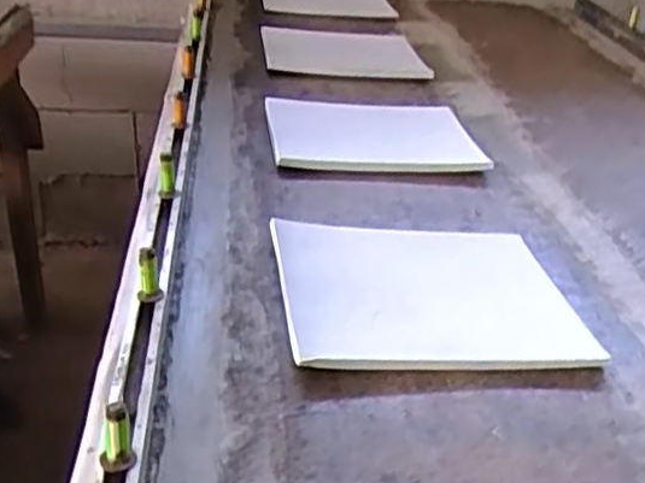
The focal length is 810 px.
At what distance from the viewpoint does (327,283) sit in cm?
74.8

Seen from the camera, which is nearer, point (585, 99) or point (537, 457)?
point (537, 457)

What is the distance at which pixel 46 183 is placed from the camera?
2282 millimetres

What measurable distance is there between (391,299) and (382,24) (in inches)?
40.92

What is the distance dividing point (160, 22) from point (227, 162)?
1.37 m

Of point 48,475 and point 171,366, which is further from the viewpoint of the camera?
point 48,475

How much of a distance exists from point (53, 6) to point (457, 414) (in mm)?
2012

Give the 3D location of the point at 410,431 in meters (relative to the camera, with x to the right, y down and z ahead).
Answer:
(0.066, 0.144, 0.608)

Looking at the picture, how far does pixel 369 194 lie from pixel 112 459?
511mm

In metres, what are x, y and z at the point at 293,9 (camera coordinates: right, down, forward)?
(-0.058, -0.474, 1.678)

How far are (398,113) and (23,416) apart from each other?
3.636 ft

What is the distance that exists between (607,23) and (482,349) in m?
1.42

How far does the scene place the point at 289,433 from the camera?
0.60 metres

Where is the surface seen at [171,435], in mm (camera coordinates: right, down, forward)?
(-109, 141, 599)

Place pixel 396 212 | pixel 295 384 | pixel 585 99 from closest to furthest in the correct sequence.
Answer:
1. pixel 295 384
2. pixel 396 212
3. pixel 585 99

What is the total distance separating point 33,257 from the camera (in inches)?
87.19

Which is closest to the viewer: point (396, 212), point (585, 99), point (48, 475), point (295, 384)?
point (295, 384)

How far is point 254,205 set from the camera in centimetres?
91.2

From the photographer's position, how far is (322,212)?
911mm

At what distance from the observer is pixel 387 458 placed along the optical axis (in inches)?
22.86

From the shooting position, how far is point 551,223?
0.94 metres

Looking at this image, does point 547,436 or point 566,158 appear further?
point 566,158

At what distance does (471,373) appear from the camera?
2.192 ft
